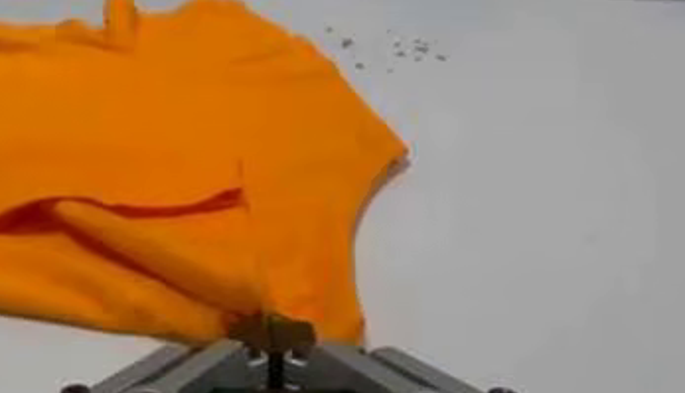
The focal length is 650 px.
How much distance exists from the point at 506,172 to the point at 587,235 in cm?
5.6

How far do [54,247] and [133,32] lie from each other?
0.25 metres

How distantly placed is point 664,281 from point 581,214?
0.05 metres

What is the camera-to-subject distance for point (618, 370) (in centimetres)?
24.9

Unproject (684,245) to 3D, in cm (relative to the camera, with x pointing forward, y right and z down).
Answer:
(31.6, 15.0, 2.2)

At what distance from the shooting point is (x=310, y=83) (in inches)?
16.25

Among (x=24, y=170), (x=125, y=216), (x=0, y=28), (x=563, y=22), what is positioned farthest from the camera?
(x=563, y=22)

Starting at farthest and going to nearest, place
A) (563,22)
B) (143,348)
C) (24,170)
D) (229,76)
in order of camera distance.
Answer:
(563,22) > (229,76) > (24,170) > (143,348)

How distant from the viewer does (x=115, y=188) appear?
0.29 m

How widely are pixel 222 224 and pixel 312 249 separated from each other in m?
0.04

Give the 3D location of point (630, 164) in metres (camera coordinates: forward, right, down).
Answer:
(0.374, 0.152, -0.017)

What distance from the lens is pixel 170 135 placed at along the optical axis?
347 millimetres

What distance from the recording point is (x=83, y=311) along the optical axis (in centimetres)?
23.8

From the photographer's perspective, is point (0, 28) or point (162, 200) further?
point (0, 28)

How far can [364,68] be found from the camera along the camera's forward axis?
1.502ft

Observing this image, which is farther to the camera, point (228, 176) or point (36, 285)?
point (228, 176)

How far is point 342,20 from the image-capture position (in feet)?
1.75

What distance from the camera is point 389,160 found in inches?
13.57

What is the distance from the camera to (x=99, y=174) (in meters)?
0.30

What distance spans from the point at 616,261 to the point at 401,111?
155 millimetres

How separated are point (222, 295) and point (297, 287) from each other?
31 millimetres

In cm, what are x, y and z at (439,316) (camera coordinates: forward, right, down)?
(26.0, 3.6, 4.6)

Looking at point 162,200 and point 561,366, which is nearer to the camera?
point 561,366
